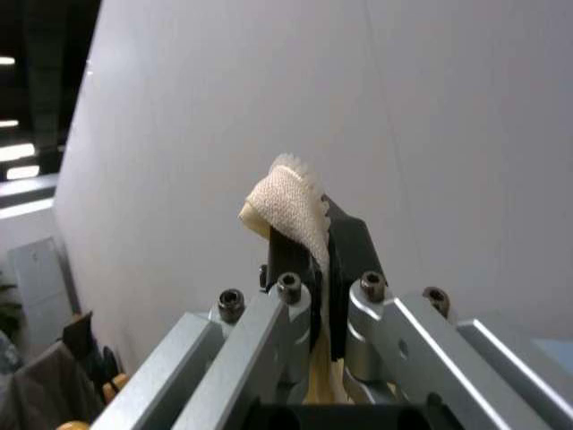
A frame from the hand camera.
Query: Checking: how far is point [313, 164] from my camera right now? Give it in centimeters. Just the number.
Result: 70.3
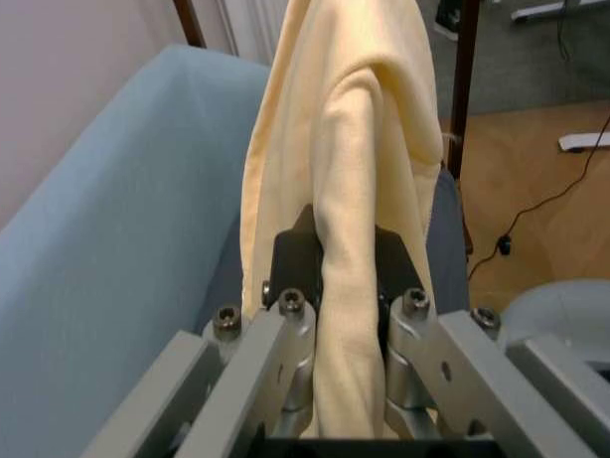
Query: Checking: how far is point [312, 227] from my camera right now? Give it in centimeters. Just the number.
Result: 12.9
